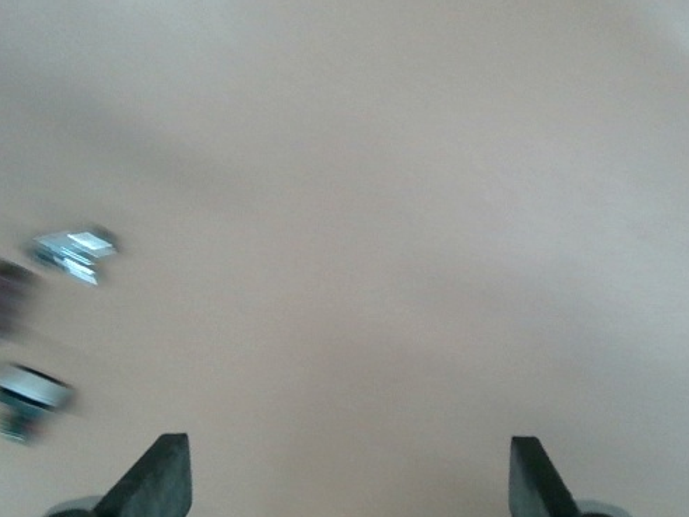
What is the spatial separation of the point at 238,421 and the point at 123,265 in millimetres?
167

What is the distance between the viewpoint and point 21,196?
1.462 feet

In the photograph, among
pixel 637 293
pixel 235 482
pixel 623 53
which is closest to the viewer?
pixel 623 53

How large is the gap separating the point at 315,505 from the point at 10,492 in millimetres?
273

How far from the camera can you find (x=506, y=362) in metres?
0.480

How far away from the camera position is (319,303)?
0.466 metres

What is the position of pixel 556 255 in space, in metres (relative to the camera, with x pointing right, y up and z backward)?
(0.184, 0.002, -0.457)

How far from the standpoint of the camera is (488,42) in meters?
0.418

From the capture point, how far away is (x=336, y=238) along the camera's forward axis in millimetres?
454

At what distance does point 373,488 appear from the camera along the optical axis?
50.7cm

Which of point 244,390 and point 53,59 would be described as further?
point 244,390

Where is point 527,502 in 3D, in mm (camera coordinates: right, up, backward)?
(45, -60, -129)

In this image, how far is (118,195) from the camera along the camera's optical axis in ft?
1.461

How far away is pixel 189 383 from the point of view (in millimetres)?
481

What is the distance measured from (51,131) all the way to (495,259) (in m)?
0.370

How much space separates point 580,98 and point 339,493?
16.13 inches

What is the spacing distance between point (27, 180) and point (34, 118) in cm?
4.8

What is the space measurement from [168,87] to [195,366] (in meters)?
0.230

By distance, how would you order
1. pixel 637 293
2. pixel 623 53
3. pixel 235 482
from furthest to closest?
pixel 235 482 > pixel 637 293 > pixel 623 53

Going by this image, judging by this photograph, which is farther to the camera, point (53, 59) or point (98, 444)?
point (98, 444)

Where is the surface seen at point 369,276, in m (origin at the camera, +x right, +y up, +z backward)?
(0.021, -0.015, -0.461)

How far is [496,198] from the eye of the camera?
0.446m

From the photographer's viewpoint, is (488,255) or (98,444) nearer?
(488,255)
